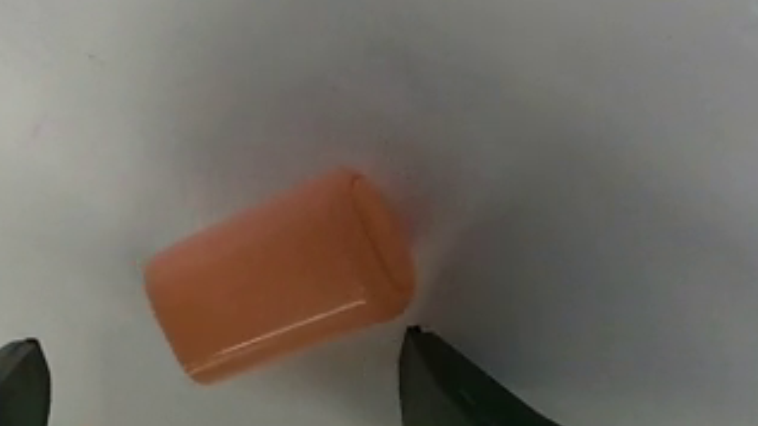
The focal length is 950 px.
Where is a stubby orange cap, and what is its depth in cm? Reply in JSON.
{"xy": [280, 276], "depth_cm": 14.3}
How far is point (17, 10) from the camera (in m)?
0.173
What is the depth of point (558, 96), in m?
0.132
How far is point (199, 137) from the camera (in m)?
0.162
